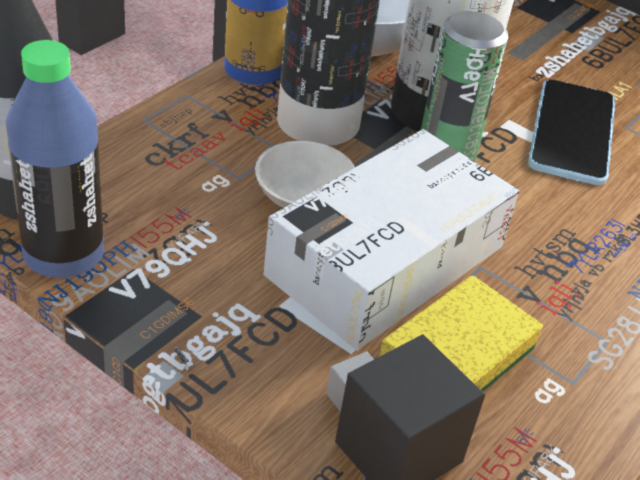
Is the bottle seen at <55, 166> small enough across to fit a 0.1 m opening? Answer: yep
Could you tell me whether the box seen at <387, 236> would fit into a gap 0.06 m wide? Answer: nope
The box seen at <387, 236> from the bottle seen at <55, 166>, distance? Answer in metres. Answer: 0.236
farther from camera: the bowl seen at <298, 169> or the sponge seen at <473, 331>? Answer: bowl
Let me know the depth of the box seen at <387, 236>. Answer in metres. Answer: 0.738
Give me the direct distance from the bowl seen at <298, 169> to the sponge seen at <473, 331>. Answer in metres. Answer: 0.229
